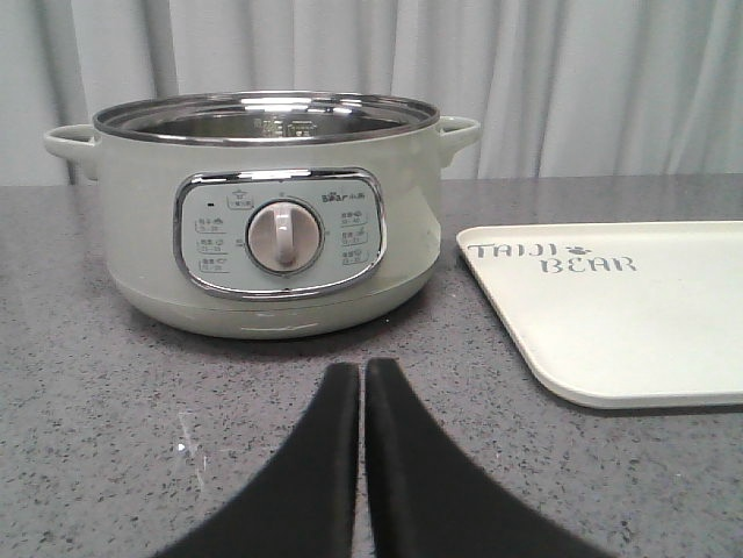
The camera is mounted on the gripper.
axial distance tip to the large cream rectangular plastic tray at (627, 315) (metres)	0.250
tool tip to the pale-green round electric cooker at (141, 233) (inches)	10.1
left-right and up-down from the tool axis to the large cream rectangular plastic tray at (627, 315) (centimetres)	18.9 to the right, 11.4 down
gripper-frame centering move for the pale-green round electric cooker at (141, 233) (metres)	0.124 to the left, 0.042 down
